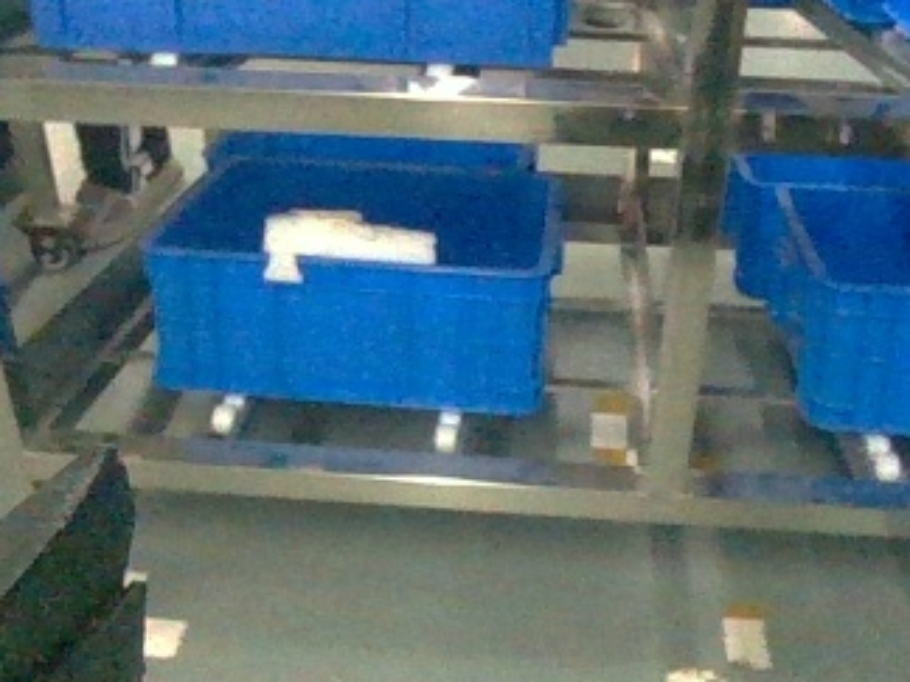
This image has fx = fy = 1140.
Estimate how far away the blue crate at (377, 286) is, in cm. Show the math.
Physical size: about 40.6 cm
Endpoints: (151, 276), (550, 295)
Size in pixels = sqrt((550 - 151)^2 + (295 - 276)^2) = 399 px
Distance from the camera = focal length * physical size / size in pixels = 1140 * 40.6 / 399 = 116.0 cm
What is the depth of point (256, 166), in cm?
141.6
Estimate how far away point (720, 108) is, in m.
0.875
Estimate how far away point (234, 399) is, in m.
1.210
